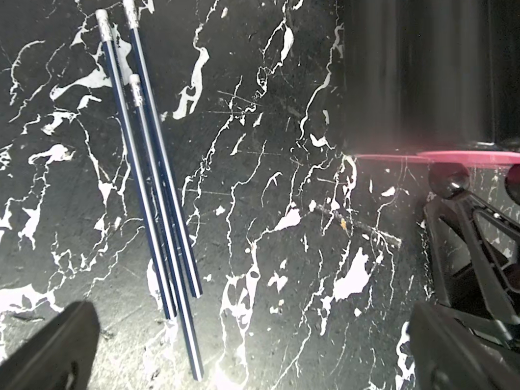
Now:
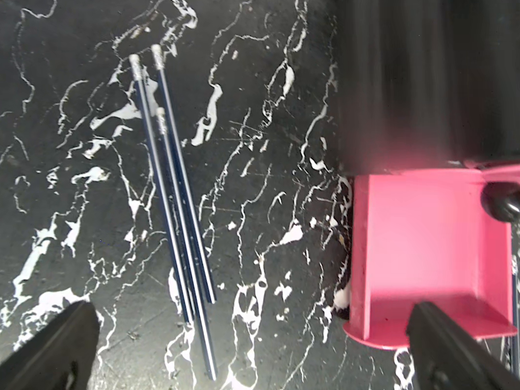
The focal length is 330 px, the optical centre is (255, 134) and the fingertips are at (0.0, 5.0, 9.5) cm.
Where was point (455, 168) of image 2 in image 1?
[487, 150]
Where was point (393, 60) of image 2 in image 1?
[411, 21]
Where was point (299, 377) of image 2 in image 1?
[294, 373]
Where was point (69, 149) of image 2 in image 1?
[25, 124]
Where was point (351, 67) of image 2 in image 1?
[360, 28]
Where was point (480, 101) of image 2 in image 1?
out of view
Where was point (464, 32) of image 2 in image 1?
out of view
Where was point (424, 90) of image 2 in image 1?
[450, 56]
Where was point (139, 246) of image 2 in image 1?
[111, 235]
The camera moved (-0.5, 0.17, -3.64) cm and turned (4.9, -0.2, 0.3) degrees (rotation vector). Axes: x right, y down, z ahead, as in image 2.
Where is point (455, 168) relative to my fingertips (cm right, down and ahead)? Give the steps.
Match in image 1: (487, 150)
Lens distortion: small
Without the rotation = (487, 150) rotated by (-4.9, 0.2, -0.3) degrees = (491, 177)
Shift in x = 491 - 455 = 36 px
Pixels from centre = 491 - 255 = 236 px
Depth = (focal length × move right - pixels from centre × move ahead) / shift = (330 × (-0.5) - 236 × (-3.64)) / 36 = (-165 - (-859.04)) / 36 = 694.04 / 36 = 19.3 cm
Right of the camera = (x - centre x) × depth / focal length = (455 - 255) × 19.3 / 330 = 11.7 cm
Down from the camera = (y - centre y) × depth / focal length = (168 - 134) × 19.3 / 330 = 2.0 cm
From the fingertips = (right, down, depth) - fingertips = (11.7, 2.0, 19.3) - (0.0, 5.0, 9.5) = (11.7, -3.0, 9.8) cm
If I closed now, would that point be between the fingertips? no
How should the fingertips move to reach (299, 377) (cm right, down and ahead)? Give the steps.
Match in image 1: (294, 373)
Lens distortion: small
Without the rotation = (294, 373) rotated by (-4.9, 0.2, -0.3) degrees = (299, 419)
Shift in y = 419 - 377 = 42 px
Pixels from centre = 419 - 134 = 285 px
Depth = (focal length × move down - pixels from centre × move ahead) / shift = (330 × 0.17 - 285 × (-3.64)) / 42 = (56.1 - (-1037.4)) / 42 = 1093.5 / 42 = 26.0 cm
Right of the camera ≈ 3.6 cm
Down from the camera ≈ 18.1 cm
From the fingertips = (right, down, depth) - fingertips = (3.6, 18.1, 26.0) - (0.0, 5.0, 9.5) = (3.6, 13.1, 16.5) cm
If I closed now, would that point be between the fingertips? no
